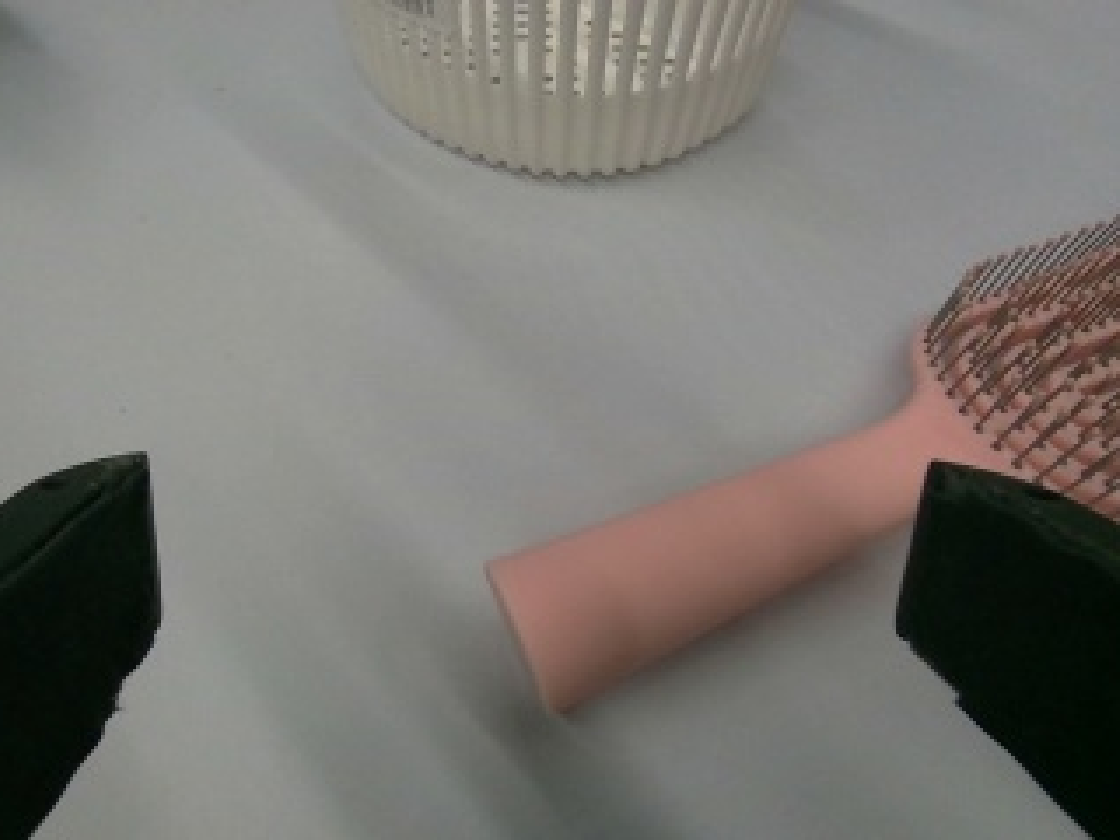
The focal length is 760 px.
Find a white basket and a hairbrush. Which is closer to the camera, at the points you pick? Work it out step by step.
White basket: at (558, 85), depth ≈ 20.3 cm
Hairbrush: at (1051, 355), depth ≈ 17.5 cm
Compare the depths: 17.5 < 20.3
Closer: hairbrush
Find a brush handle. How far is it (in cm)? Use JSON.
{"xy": [628, 586], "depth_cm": 14.2}
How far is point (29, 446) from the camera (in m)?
0.198
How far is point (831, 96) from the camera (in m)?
0.245
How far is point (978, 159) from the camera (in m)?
0.225
